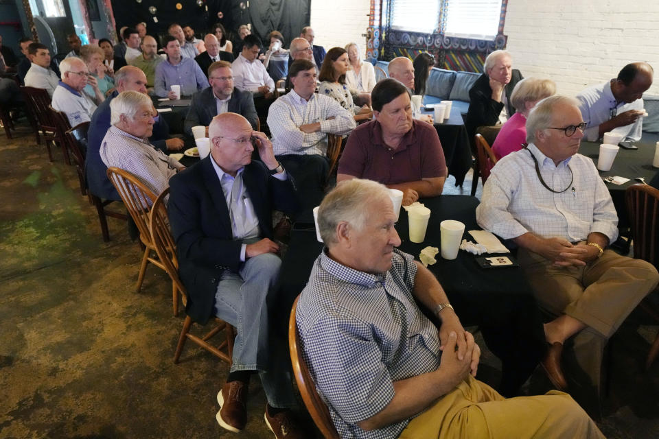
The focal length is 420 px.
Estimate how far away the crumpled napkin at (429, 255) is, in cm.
155.2
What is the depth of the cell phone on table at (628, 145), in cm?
299.2
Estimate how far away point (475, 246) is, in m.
1.60
